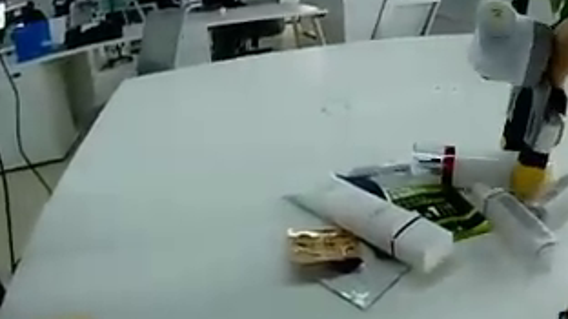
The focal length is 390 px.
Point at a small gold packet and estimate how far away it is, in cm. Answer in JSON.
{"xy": [310, 245], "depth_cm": 33.0}
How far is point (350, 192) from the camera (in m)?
0.382
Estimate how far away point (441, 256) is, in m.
0.296
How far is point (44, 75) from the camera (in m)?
1.957
